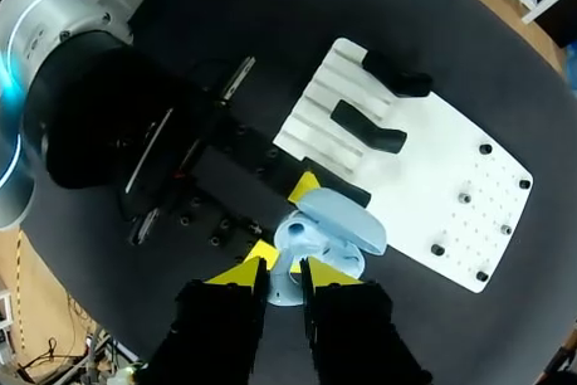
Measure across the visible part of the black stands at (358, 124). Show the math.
Physical size: about 6.6 cm
Opposite edges: (332, 110), (401, 147)
Size in the image = sqrt((401 - 332)^2 + (147 - 110)^2) = 78 px
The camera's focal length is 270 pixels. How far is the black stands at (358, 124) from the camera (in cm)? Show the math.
Depth = focal length * physical size / size in the image = 270 * 6.6 / 78 = 22.8 cm
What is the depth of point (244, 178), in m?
0.256
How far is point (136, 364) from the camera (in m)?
0.651
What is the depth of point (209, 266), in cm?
25.3
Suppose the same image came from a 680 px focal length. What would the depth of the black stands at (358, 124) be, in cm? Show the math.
Depth = focal length * physical size / size in the image = 680 * 6.6 / 78 = 57.5 cm
